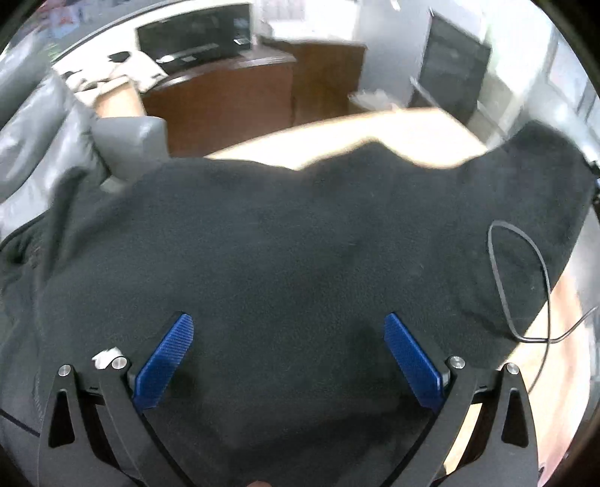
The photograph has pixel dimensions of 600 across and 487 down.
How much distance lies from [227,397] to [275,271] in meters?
0.08

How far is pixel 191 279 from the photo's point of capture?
135 millimetres

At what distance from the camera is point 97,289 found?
0.403ft

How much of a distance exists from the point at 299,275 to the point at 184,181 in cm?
12.3

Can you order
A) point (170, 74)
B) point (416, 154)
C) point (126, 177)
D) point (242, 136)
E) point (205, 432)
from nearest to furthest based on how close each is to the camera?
1. point (205, 432)
2. point (416, 154)
3. point (126, 177)
4. point (170, 74)
5. point (242, 136)

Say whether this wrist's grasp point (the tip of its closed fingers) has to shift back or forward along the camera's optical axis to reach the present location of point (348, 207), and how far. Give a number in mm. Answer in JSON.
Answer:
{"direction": "forward", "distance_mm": 38}

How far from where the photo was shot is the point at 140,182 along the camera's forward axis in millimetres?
169

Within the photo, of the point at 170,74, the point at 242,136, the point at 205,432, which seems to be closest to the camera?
the point at 205,432

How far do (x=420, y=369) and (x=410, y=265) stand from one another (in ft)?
0.29

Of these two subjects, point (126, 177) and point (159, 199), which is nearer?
point (159, 199)

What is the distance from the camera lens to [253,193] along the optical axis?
0.562 feet

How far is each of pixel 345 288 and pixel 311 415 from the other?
7.7cm

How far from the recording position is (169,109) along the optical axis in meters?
0.75

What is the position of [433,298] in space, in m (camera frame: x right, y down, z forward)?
(0.094, 0.033, 0.132)

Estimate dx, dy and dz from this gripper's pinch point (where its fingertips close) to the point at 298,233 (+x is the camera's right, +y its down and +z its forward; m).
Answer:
(0.004, -0.045, 0.023)

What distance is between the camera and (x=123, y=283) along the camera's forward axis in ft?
0.42

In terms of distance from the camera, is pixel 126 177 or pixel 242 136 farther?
pixel 242 136

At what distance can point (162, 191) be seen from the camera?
16.8 centimetres

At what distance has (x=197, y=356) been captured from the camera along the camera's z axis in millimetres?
112

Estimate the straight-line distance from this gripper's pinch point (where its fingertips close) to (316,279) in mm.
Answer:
23

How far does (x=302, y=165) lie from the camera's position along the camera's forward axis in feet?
0.63

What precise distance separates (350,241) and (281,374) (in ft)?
0.31

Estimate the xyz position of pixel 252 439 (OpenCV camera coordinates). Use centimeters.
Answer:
(-2.1, 9.8, 8.8)

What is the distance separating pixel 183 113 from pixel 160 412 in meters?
1.06

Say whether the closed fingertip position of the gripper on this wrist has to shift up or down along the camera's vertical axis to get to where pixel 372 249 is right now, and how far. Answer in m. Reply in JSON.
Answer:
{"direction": "up", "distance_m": 0.034}

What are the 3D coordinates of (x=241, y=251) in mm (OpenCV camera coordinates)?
(-33, 2, 146)

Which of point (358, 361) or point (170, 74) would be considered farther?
point (170, 74)
